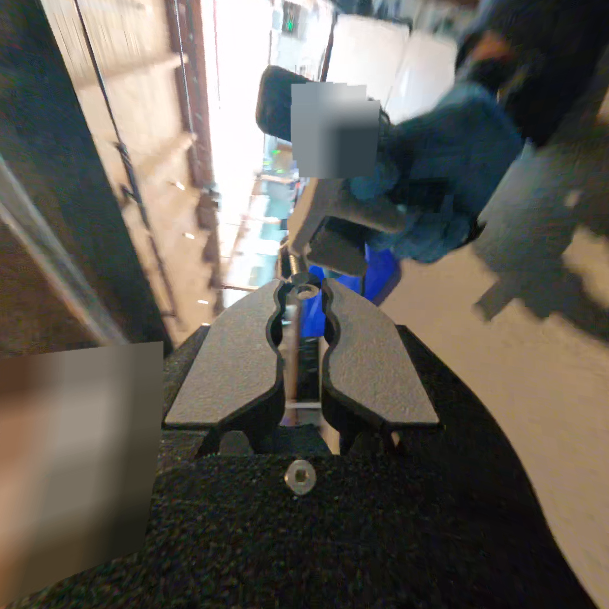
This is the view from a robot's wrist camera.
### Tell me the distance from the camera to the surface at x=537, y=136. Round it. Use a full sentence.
Along the camera's viewing axis, the surface at x=537, y=136 is 0.2 m out.

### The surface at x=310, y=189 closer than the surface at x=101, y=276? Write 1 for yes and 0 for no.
1

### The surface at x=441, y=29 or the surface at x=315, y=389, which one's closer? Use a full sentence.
Out of the surface at x=315, y=389 and the surface at x=441, y=29, closest to the camera is the surface at x=315, y=389.

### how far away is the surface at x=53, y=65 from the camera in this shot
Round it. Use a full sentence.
From the lens, the surface at x=53, y=65 is about 1.5 m away.

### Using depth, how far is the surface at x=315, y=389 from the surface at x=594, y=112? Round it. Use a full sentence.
Measured point to point, the surface at x=315, y=389 and the surface at x=594, y=112 are 1.4 m apart.

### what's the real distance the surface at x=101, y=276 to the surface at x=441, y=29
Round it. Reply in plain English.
Straight-line distance, the surface at x=101, y=276 to the surface at x=441, y=29: 3.7 m.

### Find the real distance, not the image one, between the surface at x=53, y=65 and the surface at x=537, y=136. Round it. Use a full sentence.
The distance from the surface at x=53, y=65 to the surface at x=537, y=136 is 2.5 m.

